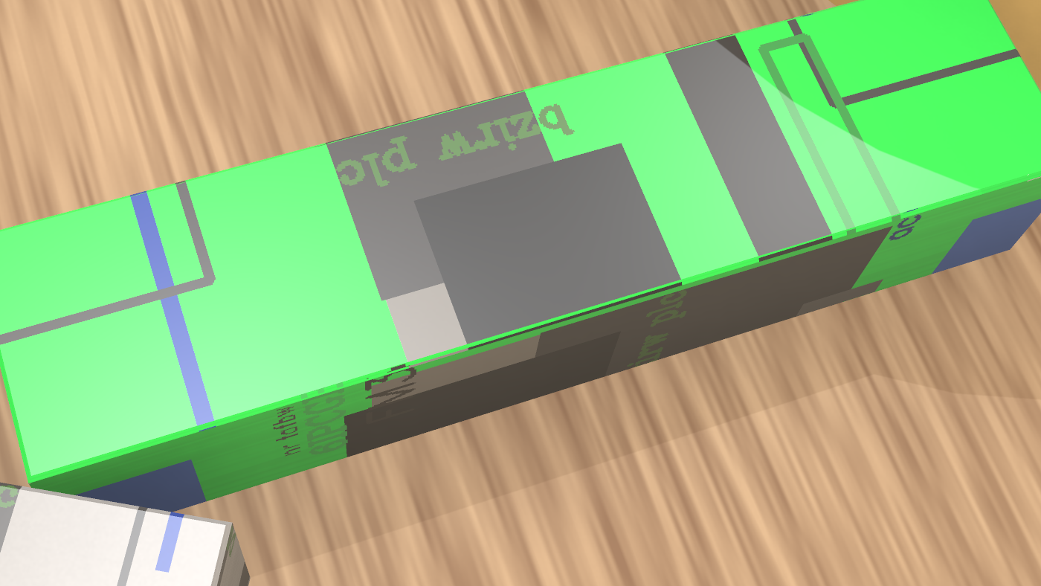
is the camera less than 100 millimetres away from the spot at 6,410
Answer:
no
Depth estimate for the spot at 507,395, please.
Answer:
289 millimetres
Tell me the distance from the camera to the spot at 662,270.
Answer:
269 millimetres
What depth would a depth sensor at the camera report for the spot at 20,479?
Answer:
282 millimetres
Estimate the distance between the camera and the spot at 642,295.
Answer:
267 millimetres
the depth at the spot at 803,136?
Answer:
282 millimetres
